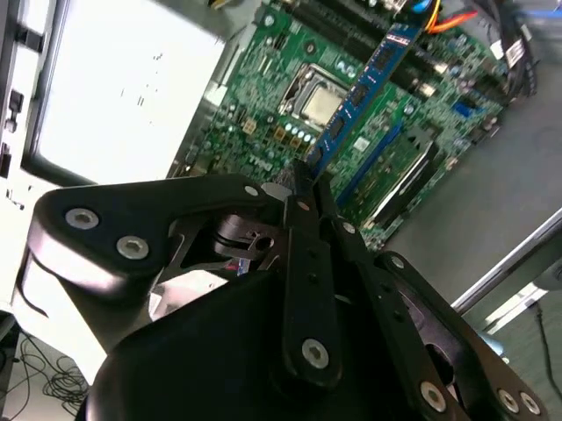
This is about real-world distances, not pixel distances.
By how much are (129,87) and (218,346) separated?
172 mm

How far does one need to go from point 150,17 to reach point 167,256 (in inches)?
5.88

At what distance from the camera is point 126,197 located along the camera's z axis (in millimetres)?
86

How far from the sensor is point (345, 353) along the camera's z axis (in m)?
0.079

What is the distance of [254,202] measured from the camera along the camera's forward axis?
114mm

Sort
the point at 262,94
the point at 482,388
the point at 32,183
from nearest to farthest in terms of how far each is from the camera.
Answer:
the point at 482,388 < the point at 32,183 < the point at 262,94

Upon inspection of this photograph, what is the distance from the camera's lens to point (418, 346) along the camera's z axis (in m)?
0.079

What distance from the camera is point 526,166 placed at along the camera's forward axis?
28.9 cm

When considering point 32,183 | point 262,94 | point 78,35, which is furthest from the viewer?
point 262,94

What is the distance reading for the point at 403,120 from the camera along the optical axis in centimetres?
34.5

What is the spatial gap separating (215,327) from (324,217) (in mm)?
74

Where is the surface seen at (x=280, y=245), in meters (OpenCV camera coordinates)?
(0.000, 0.011, 0.103)

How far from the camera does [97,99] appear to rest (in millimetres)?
195

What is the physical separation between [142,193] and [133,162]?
139 millimetres

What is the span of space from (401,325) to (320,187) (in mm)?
79

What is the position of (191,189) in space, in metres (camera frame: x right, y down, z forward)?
(-0.026, -0.005, 0.102)

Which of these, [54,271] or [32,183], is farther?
[32,183]

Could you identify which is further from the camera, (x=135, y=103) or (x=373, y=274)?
(x=135, y=103)

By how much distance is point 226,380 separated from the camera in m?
0.061

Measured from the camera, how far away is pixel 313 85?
1.057 ft

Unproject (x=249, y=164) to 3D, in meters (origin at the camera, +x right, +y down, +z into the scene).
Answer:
(-0.032, -0.046, 0.370)

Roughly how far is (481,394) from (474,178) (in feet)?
0.977
